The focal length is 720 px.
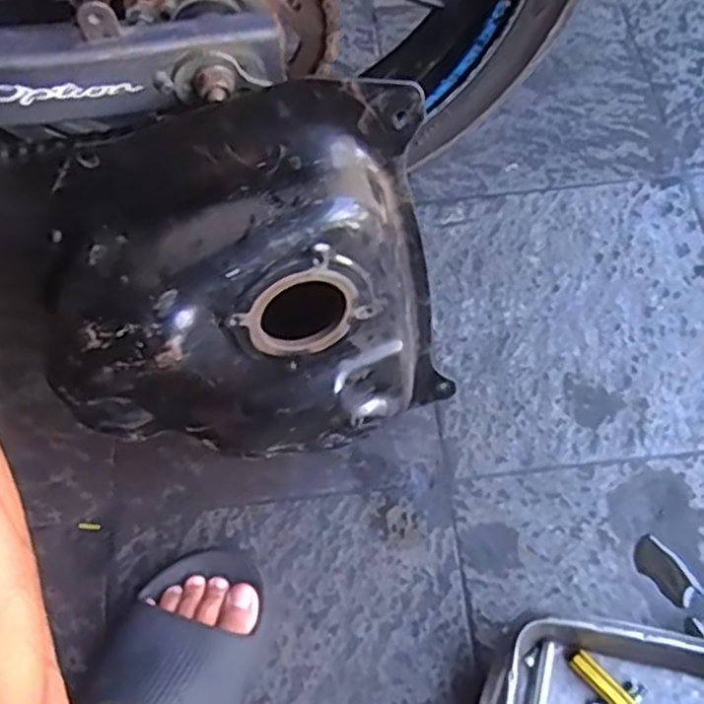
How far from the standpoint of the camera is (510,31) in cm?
54.1

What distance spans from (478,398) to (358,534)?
0.541ft

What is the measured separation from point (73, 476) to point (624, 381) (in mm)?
507

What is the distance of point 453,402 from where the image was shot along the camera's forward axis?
0.658m

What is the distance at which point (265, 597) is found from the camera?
1.965ft

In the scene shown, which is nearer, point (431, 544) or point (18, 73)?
point (18, 73)

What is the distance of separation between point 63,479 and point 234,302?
316mm

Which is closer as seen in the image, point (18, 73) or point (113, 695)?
point (18, 73)

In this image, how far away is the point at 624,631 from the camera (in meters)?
0.530

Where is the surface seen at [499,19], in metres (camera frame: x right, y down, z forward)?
(0.110, -0.248, 0.535)

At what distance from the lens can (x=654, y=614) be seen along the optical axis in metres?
0.574

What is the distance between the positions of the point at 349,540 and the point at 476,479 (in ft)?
0.402

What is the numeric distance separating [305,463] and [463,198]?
32.3cm

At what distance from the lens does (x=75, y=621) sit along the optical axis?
58.9cm

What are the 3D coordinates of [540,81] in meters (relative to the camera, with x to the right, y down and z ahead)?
(0.213, -0.305, 0.810)

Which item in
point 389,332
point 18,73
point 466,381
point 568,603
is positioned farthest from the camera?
point 466,381

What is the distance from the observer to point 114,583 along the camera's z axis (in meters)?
0.603

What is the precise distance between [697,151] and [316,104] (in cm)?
53.2

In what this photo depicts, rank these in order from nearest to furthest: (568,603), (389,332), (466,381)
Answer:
(389,332) < (568,603) < (466,381)

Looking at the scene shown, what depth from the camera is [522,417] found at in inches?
25.59

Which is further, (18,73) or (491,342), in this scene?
(491,342)

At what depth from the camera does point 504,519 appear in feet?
2.007

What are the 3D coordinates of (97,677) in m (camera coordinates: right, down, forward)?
(-0.191, 0.244, 0.538)
